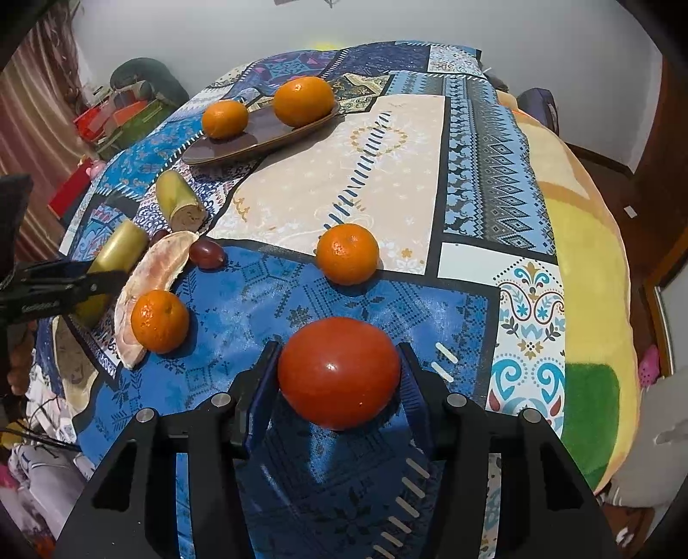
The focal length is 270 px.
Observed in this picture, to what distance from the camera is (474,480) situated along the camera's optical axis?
0.042 metres

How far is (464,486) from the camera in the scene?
0.135ft

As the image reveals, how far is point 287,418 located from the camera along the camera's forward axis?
11.2 centimetres

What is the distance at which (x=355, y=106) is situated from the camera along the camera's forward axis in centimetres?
28.3

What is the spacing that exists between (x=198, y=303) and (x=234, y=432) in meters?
0.110

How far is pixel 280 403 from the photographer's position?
4.60 inches

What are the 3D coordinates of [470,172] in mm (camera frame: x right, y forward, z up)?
(107, 179, 90)

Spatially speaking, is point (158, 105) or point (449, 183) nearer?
point (449, 183)

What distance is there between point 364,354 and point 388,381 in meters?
0.014

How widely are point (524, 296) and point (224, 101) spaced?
0.386m

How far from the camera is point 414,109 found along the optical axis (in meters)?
0.245

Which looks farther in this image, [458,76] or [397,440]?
[458,76]

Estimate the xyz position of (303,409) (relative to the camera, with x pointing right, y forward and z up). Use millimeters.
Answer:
(-12, 91, -46)

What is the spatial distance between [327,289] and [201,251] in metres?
0.089

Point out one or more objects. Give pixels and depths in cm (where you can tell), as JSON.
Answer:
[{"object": "red tomato", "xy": [340, 372], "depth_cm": 8.7}, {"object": "patterned cloth", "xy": [387, 164], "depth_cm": 19.9}, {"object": "yellow blanket", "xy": [594, 241]}, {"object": "peeled pomelo segment", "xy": [157, 267], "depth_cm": 15.8}, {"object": "orange", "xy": [348, 254], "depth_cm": 13.3}]

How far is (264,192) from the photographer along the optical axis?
202 millimetres

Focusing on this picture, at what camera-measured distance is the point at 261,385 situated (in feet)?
0.275

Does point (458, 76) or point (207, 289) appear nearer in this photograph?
point (207, 289)
